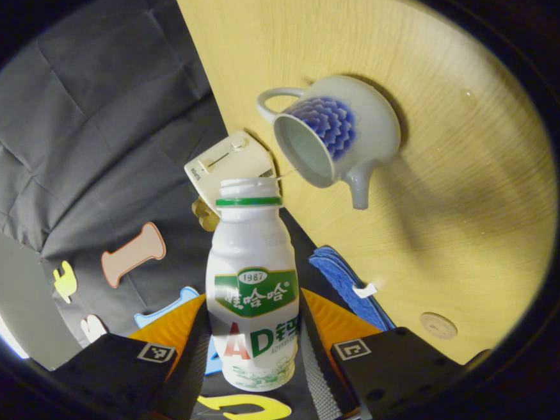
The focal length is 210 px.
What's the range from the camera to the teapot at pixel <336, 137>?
Roughly 3.6 in
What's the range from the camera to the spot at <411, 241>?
Roughly 6.8 in
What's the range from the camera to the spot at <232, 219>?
Roughly 4.0 in
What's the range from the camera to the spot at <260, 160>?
Roughly 13.4 in
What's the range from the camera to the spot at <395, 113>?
Roughly 3.9 in
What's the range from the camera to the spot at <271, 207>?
Roughly 4.1 in
